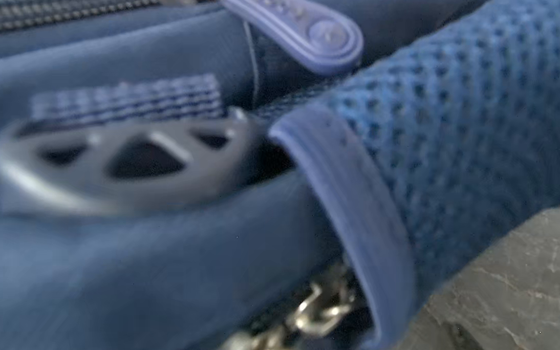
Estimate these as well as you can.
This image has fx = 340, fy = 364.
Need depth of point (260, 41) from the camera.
0.079 meters
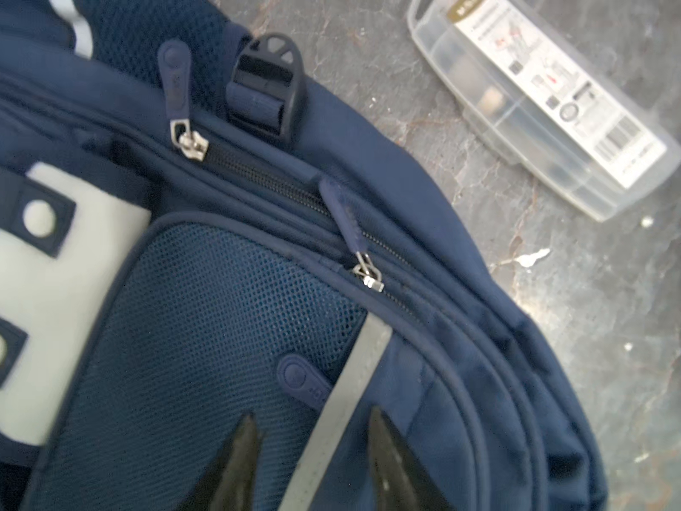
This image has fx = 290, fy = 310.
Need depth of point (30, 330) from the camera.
0.113 meters
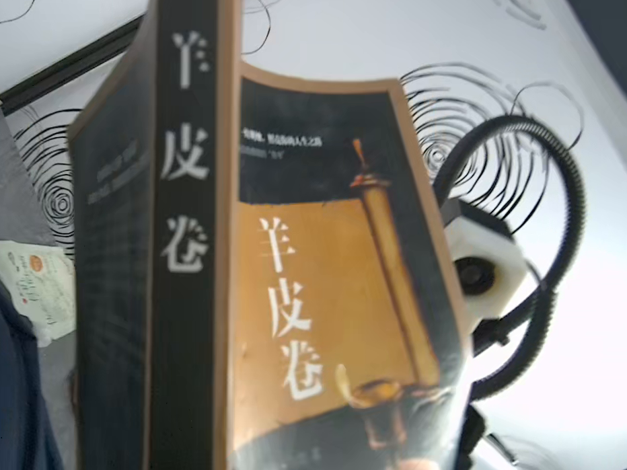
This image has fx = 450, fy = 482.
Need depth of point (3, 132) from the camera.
0.664 meters
